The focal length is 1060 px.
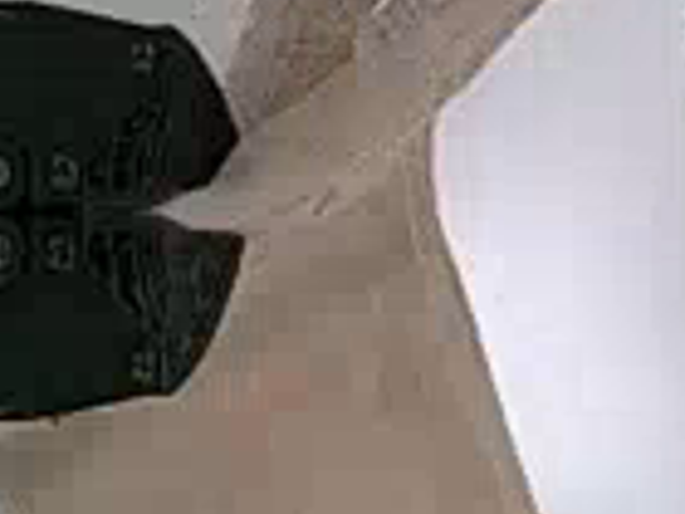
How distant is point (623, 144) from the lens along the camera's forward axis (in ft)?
1.491

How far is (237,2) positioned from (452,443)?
0.586ft

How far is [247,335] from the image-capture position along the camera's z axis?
1.149ft

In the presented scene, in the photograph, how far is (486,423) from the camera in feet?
1.368

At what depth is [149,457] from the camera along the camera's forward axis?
0.344m

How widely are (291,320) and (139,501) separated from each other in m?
0.070

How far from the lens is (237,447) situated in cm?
35.8

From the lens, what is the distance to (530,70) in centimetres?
41.7

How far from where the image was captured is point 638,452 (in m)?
0.507

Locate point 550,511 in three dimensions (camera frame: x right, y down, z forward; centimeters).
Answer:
(9.5, 11.7, 48.2)

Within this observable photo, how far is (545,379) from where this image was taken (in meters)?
0.460

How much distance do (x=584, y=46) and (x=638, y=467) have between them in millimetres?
213

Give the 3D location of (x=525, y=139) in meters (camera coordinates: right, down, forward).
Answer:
(0.074, -0.047, 0.424)

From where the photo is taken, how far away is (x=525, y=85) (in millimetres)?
417

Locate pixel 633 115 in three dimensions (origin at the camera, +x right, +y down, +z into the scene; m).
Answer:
(0.128, -0.063, 0.454)
